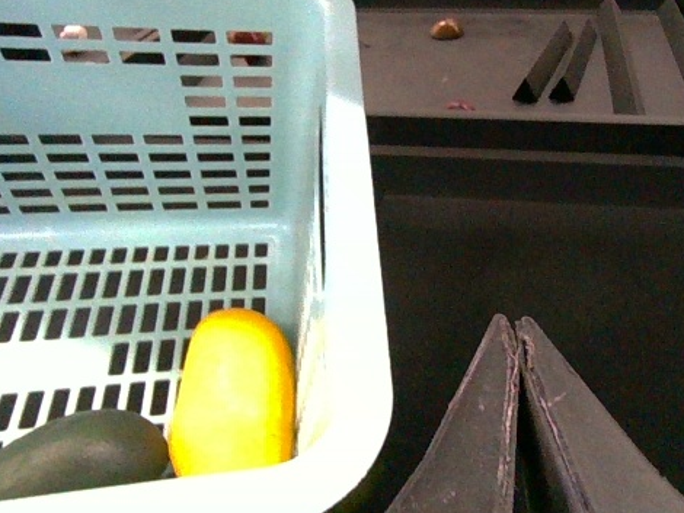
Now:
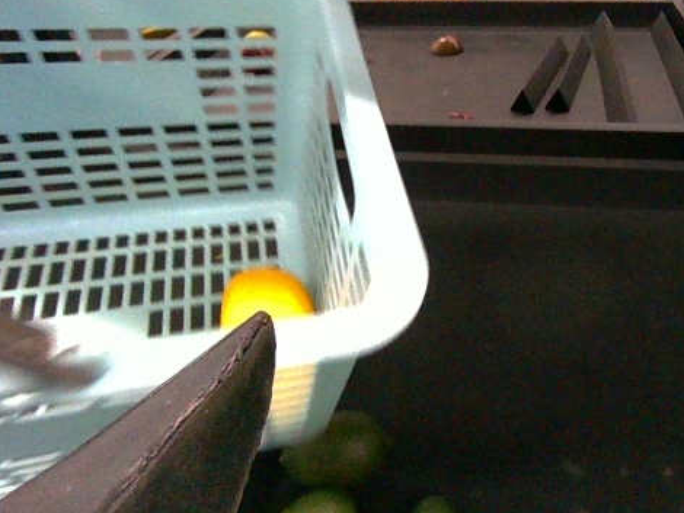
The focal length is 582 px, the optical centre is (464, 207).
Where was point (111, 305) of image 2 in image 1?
[73, 333]
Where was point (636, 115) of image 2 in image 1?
[644, 106]
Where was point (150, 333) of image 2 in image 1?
[110, 371]
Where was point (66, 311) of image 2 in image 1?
[22, 336]
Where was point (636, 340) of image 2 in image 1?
[644, 352]
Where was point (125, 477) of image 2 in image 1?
on the gripper
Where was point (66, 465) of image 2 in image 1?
on the gripper
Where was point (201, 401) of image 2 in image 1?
on the gripper
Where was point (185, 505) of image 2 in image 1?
on the gripper
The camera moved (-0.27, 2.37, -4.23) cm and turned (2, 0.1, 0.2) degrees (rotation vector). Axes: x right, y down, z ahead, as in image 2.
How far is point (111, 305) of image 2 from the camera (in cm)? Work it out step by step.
Match in image 1: (73, 333)
Lens distortion: small
Without the rotation = (73, 333) rotated by (-2, -0.1, -0.2) degrees = (69, 356)
Shift in y = 356 - 305 = 51 px
Pixels from centre = 356 - 207 = 149 px
Depth = (focal length · move down - pixels from centre · move ahead) / shift = (582 · 2.37 - 149 · (-4.23)) / 51 = (1379.34 - (-630.27)) / 51 = 2009.61 / 51 = 39.4 cm
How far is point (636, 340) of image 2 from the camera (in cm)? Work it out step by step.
Match in image 1: (644, 352)
Lens distortion: small
Without the rotation = (644, 352) rotated by (-2, -0.1, -0.2) degrees = (645, 373)
Shift in y = 373 - 340 = 33 px
Pixels from centre = 373 - 207 = 166 px
Depth = (focal length · move down - pixels from centre · move ahead) / shift = (582 · 2.37 - 166 · (-4.23)) / 33 = (1379.34 - (-702.18)) / 33 = 2081.52 / 33 = 63.1 cm
